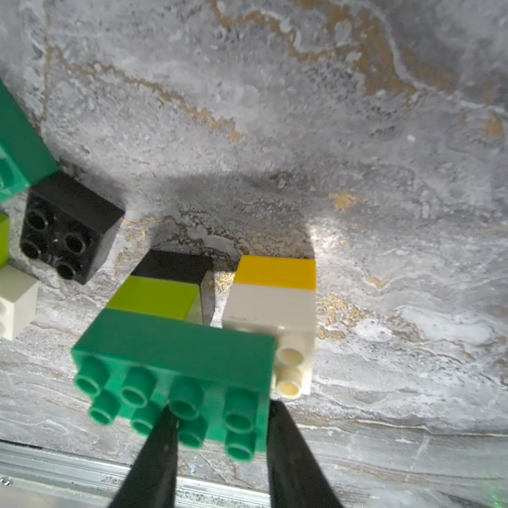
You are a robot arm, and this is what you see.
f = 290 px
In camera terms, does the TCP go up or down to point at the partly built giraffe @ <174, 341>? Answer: Should be up.
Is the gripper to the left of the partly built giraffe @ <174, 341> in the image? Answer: No
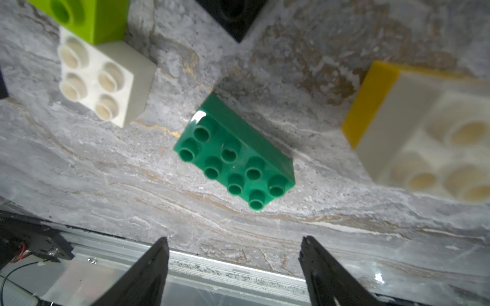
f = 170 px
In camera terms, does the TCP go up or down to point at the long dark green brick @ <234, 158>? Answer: Should be up.
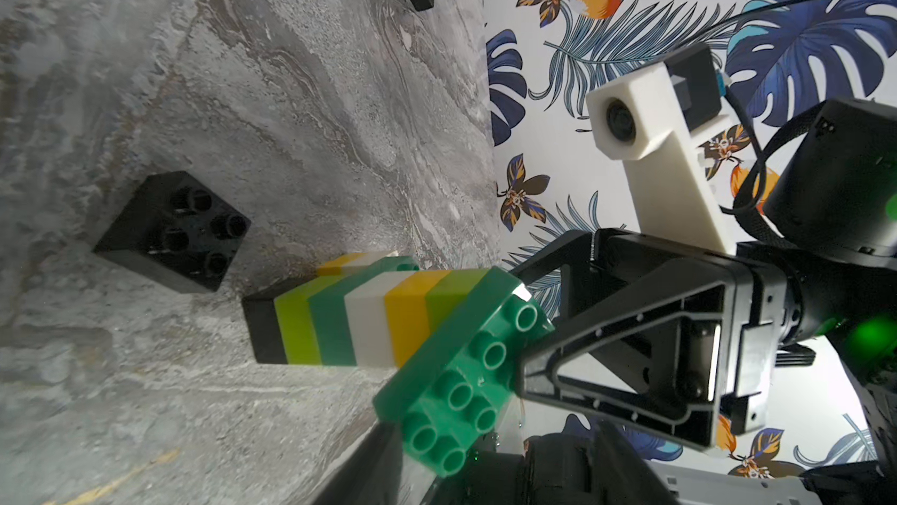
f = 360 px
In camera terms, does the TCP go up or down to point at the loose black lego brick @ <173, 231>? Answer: Should be up.
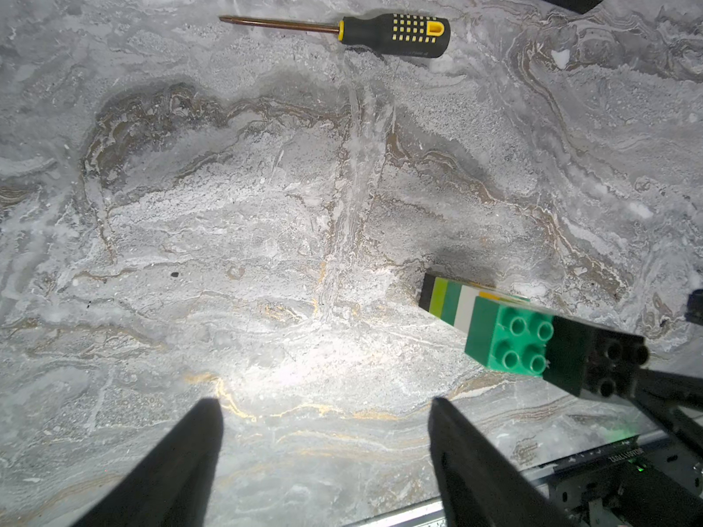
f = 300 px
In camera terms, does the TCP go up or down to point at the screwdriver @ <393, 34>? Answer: Should be up.
